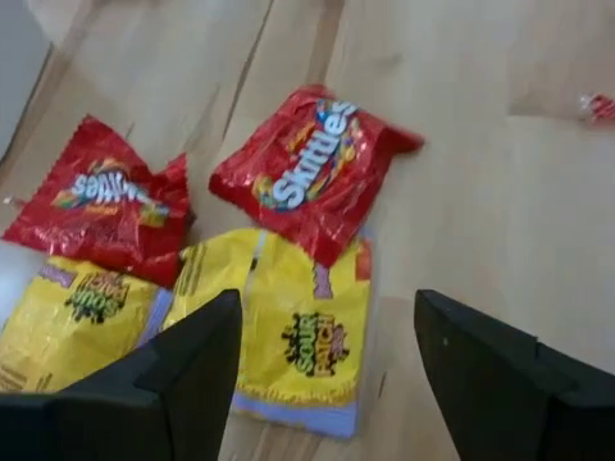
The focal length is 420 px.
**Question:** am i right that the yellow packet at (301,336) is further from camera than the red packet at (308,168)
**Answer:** no

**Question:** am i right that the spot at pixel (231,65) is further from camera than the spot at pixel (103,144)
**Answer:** yes

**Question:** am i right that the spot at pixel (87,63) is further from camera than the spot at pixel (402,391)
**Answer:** yes

